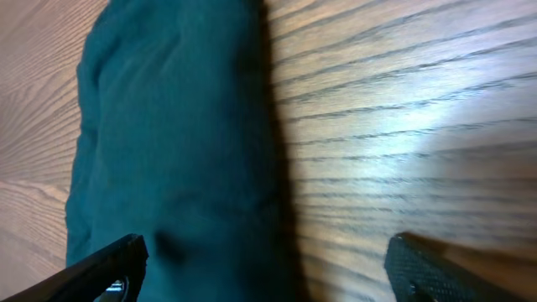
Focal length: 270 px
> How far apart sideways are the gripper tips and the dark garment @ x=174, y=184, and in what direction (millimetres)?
Maybe 42 mm left.
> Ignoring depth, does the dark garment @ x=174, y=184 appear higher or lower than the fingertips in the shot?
In the shot, the dark garment @ x=174, y=184 appears higher than the fingertips.
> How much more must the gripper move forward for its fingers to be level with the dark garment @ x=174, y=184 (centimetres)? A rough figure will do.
Approx. 3 cm.
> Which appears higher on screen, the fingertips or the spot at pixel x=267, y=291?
In the picture, the fingertips appear higher than the spot at pixel x=267, y=291.
